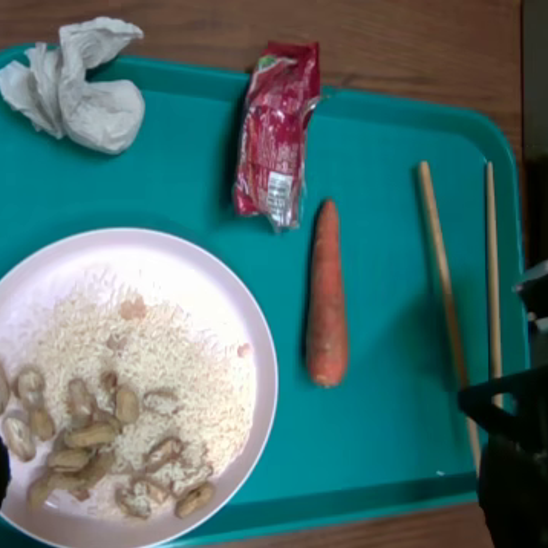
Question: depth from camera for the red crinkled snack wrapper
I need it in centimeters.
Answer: About 33.5 cm

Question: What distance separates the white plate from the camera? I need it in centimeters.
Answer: About 31.0 cm

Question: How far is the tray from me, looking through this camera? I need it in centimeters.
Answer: About 35.9 cm

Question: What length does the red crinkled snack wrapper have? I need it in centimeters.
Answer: About 11.7 cm

